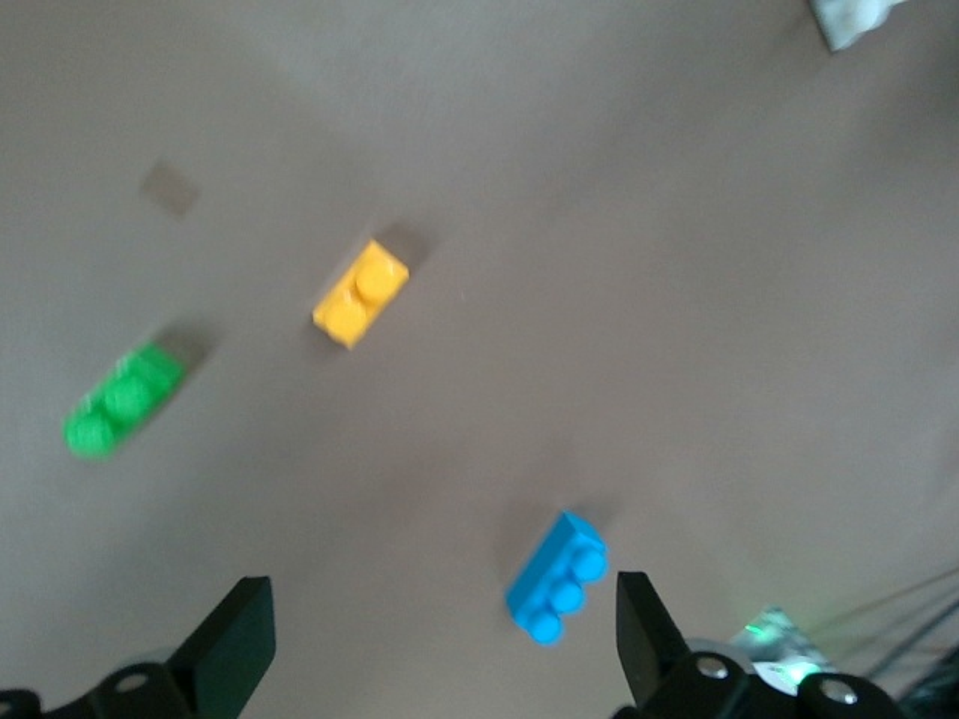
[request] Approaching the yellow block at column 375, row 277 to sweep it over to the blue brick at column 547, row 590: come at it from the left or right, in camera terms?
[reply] left
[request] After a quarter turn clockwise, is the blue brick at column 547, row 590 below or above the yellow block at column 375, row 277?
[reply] below
